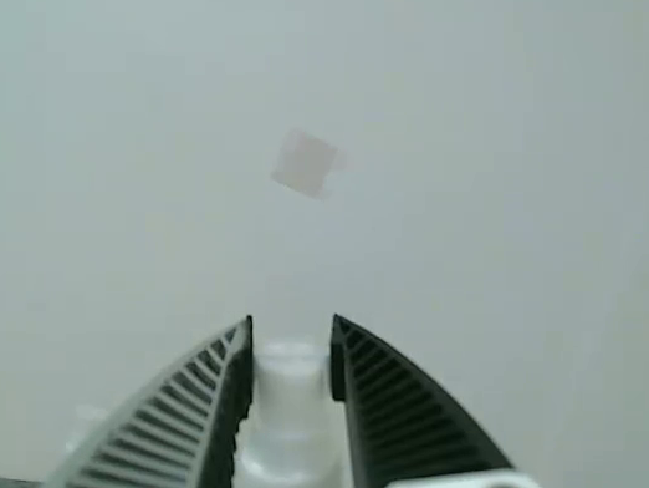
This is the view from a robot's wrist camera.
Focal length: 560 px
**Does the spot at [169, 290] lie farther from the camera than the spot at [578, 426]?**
No

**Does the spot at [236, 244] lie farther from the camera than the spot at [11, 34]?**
Yes

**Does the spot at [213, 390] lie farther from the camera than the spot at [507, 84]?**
No

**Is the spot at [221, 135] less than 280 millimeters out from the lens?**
No

